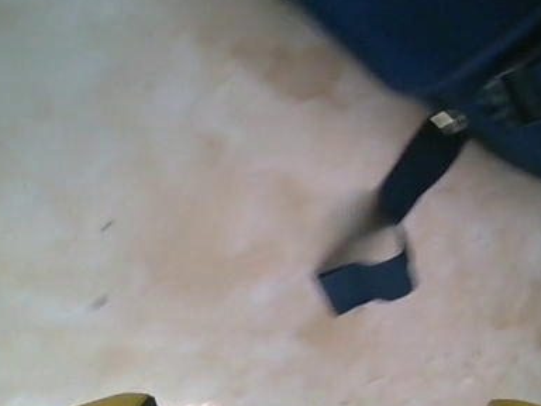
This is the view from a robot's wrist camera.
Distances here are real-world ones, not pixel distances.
est. distance the spot at pixel [2, 79] to the spot at pixel [175, 79] ... 2 inches
est. distance the spot at pixel [31, 394] to the spot at pixel [109, 176] ... 3 inches
est. distance the spot at pixel [297, 147] to the spot at pixel [45, 82] ... 4 inches
distance from camera to the spot at pixel [109, 176] ... 8 inches
